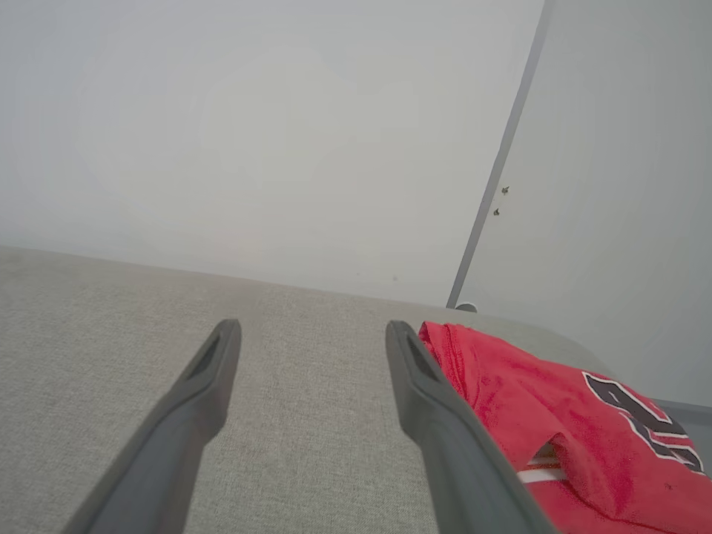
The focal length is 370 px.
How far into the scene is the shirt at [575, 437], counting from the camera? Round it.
25 cm.
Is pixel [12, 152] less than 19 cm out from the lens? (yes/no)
No.
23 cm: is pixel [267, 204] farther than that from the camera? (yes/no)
Yes.
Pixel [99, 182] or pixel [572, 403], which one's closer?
Pixel [572, 403].
